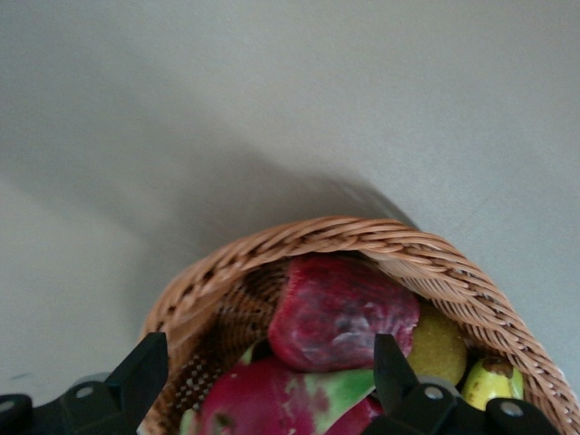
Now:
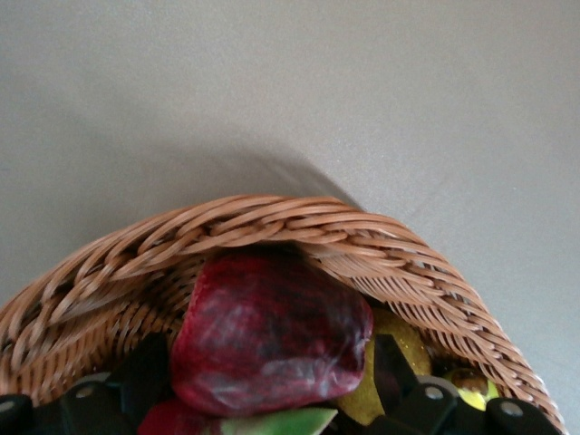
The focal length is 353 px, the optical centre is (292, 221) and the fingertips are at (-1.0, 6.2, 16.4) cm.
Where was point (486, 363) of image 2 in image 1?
[512, 354]
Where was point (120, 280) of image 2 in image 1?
[243, 271]
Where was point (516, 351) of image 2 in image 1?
[538, 345]
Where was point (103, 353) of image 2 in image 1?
[211, 324]
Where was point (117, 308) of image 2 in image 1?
[224, 291]
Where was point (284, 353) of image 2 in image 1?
[354, 328]
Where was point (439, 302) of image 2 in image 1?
[473, 301]
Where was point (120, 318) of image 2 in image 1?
[224, 298]
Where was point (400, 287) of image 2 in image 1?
[442, 287]
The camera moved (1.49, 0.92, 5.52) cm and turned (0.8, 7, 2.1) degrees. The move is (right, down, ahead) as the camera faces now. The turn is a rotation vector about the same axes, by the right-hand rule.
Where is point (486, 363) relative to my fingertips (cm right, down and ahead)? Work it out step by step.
Match in image 1: (512, 354)
Lens distortion: small, but the shift is too small to rely on once the turn is undone
Estimated depth: about 18.1 cm
Right of the camera = (x - centre x) * depth / focal length = (486 - 292) * 18.1 / 353 = 9.9 cm
Down from the camera = (y - centre y) * depth / focal length = (363 - 221) * 18.1 / 353 = 7.3 cm
From the fingertips = (right, down, depth) - fingertips = (9.9, 7.3, 18.1) - (-1.0, 6.2, 16.4) = (10.9, 1.1, 1.7) cm
Between the fingers? no
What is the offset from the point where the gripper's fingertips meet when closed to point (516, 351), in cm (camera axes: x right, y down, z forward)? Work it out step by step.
Match in image 1: (538, 345)
Lens distortion: small
Without the rotation = (538, 345) rotated by (-0.8, -7, -2.1) degrees = (484, 334)
Disparity in x = 484 - 516 = -32 px
Pixels from centre = 484 - 292 = 192 px
Depth = (focal length * move right - pixels from centre * move ahead) / disparity = (353 * 1.49 - 192 * 5.52) / (-32) = (525.97 - 1059.84) / (-32) = -533.87 / (-32) = 16.7 cm
Right of the camera = (x - centre x) * depth / focal length = (516 - 292) * 16.7 / 353 = 10.6 cm
Down from the camera = (y - centre y) * depth / focal length = (351 - 221) * 16.7 / 353 = 6.2 cm
From the fingertips = (right, down, depth) - fingertips = (10.6, 6.2, 16.7) - (-1.0, 6.2, 16.4) = (11.6, 0.0, 0.3) cm
Between the fingers? no
